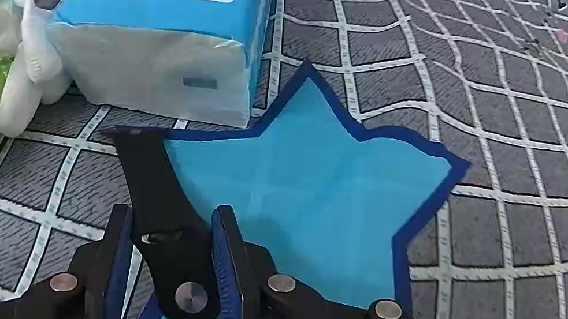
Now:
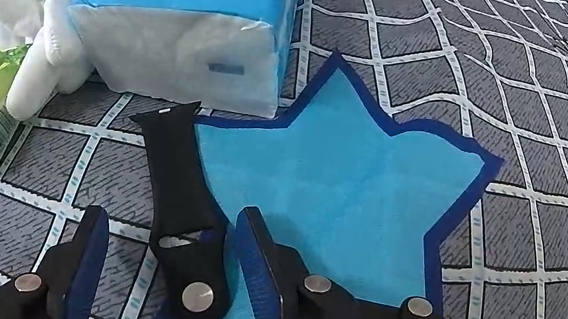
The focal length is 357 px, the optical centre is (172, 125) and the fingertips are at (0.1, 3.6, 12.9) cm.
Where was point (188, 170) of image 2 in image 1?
[166, 178]
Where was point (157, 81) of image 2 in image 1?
[134, 94]
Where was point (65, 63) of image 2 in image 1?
[46, 80]
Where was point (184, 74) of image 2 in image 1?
[159, 87]
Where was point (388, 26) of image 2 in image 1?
[358, 34]
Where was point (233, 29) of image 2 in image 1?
[206, 47]
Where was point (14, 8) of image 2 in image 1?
out of view
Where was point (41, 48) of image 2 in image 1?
[23, 66]
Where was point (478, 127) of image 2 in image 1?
[445, 132]
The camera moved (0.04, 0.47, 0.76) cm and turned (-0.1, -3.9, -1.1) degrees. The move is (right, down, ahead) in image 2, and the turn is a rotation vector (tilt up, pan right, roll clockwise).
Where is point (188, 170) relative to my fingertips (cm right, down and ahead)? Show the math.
Match in image 1: (166, 178)
Lens distortion: small
Corrected for the turn = (166, 178) rotated by (0.1, 3.9, 1.1) degrees = (189, 178)
Disparity in y = 178 - 170 = 8 px, too small to triangulate
Depth ~ 14.3 cm
Right of the camera = (x - centre x) * depth / focal length = (188 - 172) * 14.3 / 357 = 0.6 cm
Down from the camera = (y - centre y) * depth / focal length = (170 - 125) * 14.3 / 357 = 1.8 cm
Offset = (right, down, depth) - fingertips = (0.6, 1.8, 14.3) - (0.1, 3.6, 12.9) = (0.5, -1.8, 1.4) cm
Between the fingers? no
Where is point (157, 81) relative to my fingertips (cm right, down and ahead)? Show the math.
Match in image 1: (134, 94)
Lens distortion: small
Corrected for the turn = (134, 94) rotated by (0.1, 3.9, 1.1) degrees = (159, 93)
Disparity in y = 93 - 81 = 12 px
Pixels from centre = 93 - 125 = -32 px
Depth = (focal length * move down - pixels from centre * move ahead) / disparity = (357 * 0.47 - (-32) * 0.76) / 12 = (167.79 - (-24.32)) / 12 = 192.11 / 12 = 16.0 cm
Right of the camera = (x - centre x) * depth / focal length = (157 - 172) * 16.0 / 357 = -0.7 cm
Down from the camera = (y - centre y) * depth / focal length = (81 - 125) * 16.0 / 357 = -2.0 cm
Offset = (right, down, depth) - fingertips = (-0.7, -2.0, 16.0) - (0.1, 3.6, 12.9) = (-0.8, -5.6, 3.1) cm
Between the fingers? no
